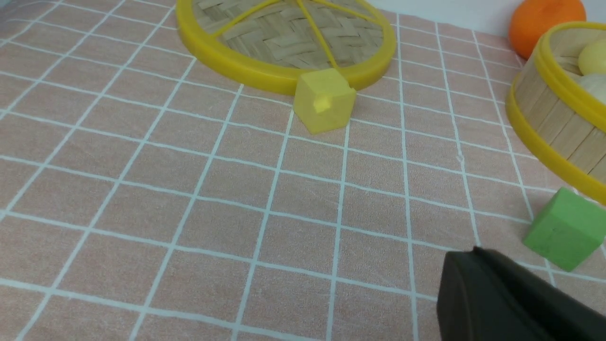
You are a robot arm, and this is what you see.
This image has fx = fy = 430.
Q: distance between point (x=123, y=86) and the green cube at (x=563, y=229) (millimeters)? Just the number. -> 351
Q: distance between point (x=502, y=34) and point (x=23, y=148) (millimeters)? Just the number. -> 539
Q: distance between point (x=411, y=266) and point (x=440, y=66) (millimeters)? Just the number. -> 280
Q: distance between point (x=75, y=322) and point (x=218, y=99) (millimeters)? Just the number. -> 211
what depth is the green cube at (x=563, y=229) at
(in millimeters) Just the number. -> 293
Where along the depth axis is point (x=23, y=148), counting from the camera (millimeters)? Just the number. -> 288
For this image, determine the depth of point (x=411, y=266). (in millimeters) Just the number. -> 282
